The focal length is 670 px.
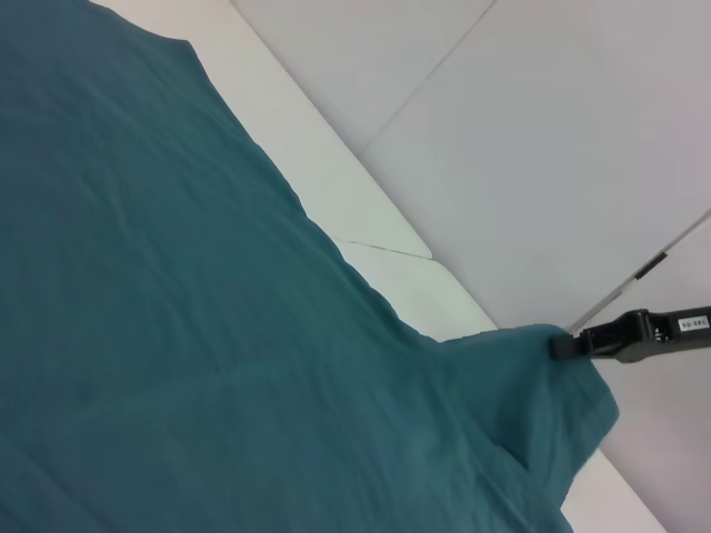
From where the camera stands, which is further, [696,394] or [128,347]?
[696,394]

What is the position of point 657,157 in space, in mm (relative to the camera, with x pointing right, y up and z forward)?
(339, 126, 750)

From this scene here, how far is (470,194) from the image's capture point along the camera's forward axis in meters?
0.876

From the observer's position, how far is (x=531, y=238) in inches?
32.72

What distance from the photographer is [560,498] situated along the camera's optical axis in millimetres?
560

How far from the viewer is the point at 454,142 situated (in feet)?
2.914

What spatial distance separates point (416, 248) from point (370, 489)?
493mm

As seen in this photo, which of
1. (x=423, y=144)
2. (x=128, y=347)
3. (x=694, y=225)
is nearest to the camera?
(x=128, y=347)

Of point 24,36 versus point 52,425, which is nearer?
point 52,425

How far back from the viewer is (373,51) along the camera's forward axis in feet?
3.148

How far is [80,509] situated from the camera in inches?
10.14

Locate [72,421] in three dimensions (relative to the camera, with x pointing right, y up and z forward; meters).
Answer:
(-0.115, -0.063, 0.284)

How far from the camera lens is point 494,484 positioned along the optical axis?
0.492 metres

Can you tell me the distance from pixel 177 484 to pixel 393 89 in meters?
0.743

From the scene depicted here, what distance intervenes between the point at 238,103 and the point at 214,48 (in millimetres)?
136

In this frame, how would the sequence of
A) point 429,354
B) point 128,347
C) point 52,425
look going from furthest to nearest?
point 429,354, point 128,347, point 52,425

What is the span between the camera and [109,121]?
504 mm

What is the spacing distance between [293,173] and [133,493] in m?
0.486

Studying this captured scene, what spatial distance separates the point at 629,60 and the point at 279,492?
649 mm

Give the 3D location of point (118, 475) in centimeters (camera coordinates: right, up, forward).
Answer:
(-9.4, -8.4, 28.1)

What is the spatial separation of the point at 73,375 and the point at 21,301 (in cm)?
4.4

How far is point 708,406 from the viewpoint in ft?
2.380

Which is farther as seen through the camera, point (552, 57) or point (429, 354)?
point (552, 57)
